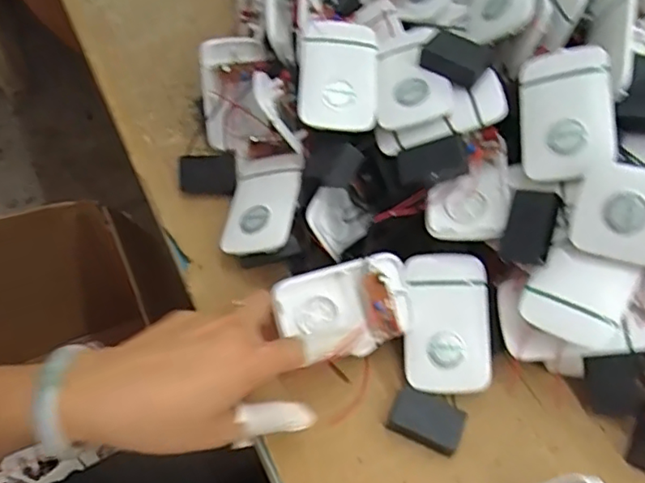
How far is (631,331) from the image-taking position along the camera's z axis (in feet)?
1.254

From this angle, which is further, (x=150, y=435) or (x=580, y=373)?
(x=580, y=373)

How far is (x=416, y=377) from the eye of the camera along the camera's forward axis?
412 mm

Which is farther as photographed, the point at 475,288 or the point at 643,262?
the point at 475,288

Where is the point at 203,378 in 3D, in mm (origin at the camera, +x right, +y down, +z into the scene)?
(-66, 75, 323)

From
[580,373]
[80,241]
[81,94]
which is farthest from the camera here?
[81,94]

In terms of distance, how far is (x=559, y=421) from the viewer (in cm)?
41.3

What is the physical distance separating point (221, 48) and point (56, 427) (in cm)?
33.4

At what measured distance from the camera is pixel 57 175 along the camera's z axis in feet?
5.328

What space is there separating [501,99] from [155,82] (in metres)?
0.348

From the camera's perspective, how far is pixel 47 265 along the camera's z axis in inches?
37.99

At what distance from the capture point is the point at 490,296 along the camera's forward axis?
42.1 cm

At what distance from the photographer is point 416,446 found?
401mm

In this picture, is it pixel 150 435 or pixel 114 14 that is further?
pixel 114 14

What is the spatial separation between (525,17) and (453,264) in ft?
0.630

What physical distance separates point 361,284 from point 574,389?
175 millimetres

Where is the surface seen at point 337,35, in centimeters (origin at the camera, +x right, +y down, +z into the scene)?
(1.2, -16.4, 46.5)

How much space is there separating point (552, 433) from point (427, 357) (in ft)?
0.334

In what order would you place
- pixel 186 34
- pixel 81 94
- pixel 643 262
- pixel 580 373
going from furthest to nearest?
1. pixel 81 94
2. pixel 186 34
3. pixel 580 373
4. pixel 643 262

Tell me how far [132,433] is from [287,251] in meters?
0.193

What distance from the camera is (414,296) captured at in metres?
0.421

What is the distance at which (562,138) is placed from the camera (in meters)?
0.400

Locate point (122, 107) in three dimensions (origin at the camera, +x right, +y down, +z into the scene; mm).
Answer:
(-196, -132, 575)
